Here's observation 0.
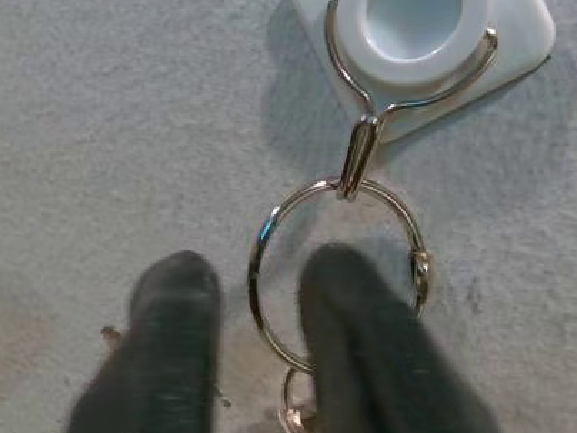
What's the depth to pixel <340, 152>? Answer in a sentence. In this image, the depth of pixel <340, 152> is roughly 120 mm.
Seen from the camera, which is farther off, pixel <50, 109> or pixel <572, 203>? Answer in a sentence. Comparing how far pixel <50, 109> and pixel <572, 203> are from the camera, the farther is pixel <50, 109>.
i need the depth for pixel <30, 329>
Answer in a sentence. As far as I can tell, pixel <30, 329> is 163 mm from the camera.
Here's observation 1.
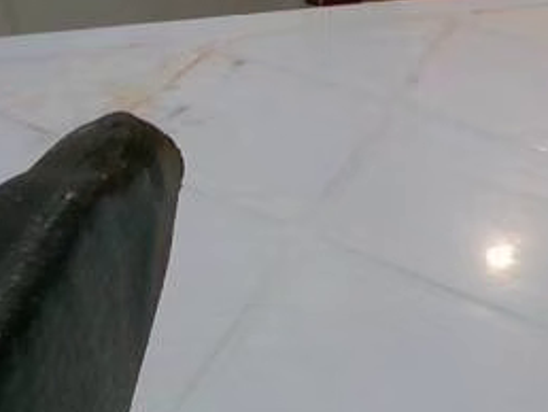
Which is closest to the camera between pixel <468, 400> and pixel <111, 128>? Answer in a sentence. Of pixel <468, 400> and pixel <111, 128>, nearest the camera position is pixel <111, 128>.
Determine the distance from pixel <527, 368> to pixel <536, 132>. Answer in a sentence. Measured in 3D, the distance from pixel <527, 368> to pixel <536, 132> is 155 mm.
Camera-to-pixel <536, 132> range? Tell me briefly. From the lens, pixel <536, 132> is about 394 mm away.
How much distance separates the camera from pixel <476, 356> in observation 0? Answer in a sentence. The camera is separated from pixel <476, 356> in observation 0 by 122 mm.
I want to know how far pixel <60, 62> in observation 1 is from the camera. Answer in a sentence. Pixel <60, 62> in observation 1 appears at a camera distance of 451 mm.
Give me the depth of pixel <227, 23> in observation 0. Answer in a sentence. The distance from the camera to pixel <227, 23> in observation 0 is 126 mm.
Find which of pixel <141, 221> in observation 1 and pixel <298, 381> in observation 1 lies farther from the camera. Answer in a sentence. For pixel <141, 221> in observation 1 versus pixel <298, 381> in observation 1, the deeper object is pixel <298, 381> in observation 1.
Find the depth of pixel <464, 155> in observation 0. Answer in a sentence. The camera is separated from pixel <464, 155> in observation 0 by 115 mm.
